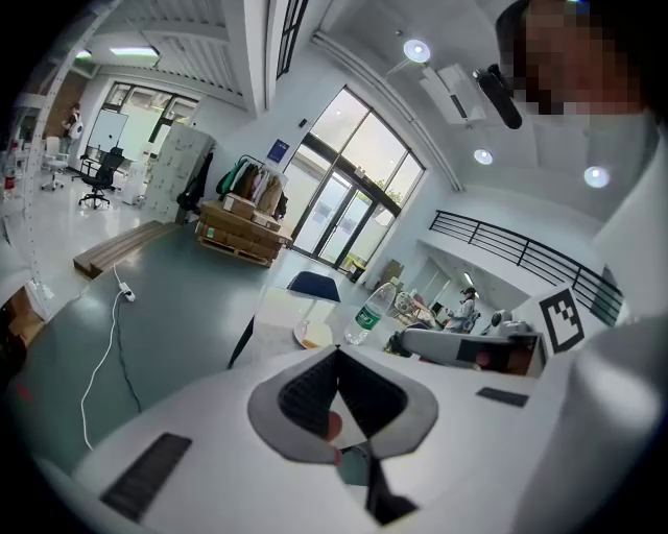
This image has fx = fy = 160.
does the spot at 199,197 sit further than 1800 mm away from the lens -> Yes.
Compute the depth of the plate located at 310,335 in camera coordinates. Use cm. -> Roughly 54.6 cm.
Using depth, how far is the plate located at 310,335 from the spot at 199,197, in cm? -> Close to 337.5 cm.
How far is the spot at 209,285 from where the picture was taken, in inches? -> About 56.2 in.
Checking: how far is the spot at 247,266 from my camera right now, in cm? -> Looks like 222.3 cm.
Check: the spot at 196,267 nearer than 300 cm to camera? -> Yes.
